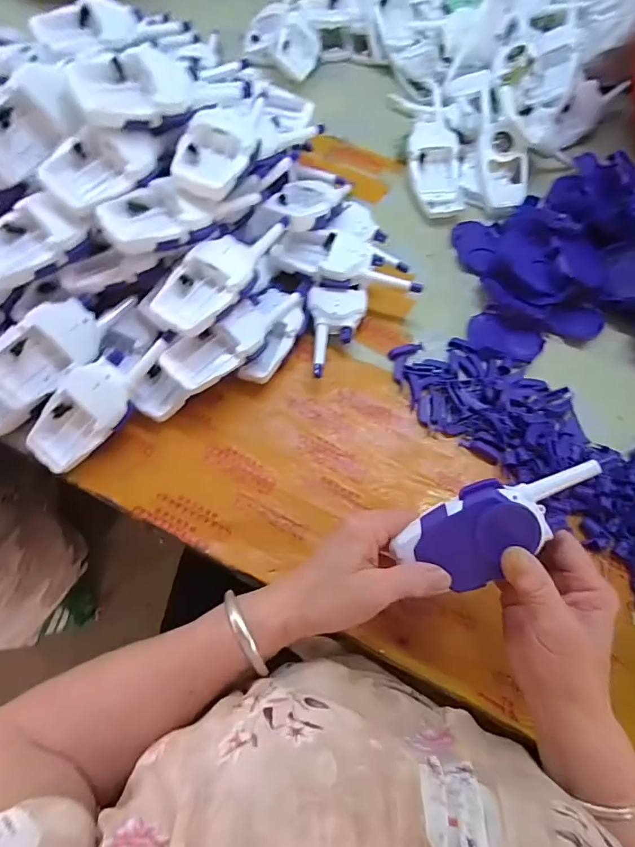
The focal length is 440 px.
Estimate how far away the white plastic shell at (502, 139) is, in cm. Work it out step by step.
Edge pixels: (491, 79), (497, 217)
Real size ≈ 17.8 cm
Size in pixels = √((497 - 491)² + (217 - 79)²) = 138 px
Distance from the camera = focal length · real size / size in pixels = 440 · 17.8 / 138 = 56.8 cm
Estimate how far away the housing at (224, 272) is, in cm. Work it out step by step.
Edge pixels: (280, 222), (185, 336)
Real size ≈ 14.3 cm
Size in pixels = √((280 - 185)² + (336 - 222)²) = 148 px
Distance from the camera = focal length · real size / size in pixels = 440 · 14.3 / 148 = 42.5 cm
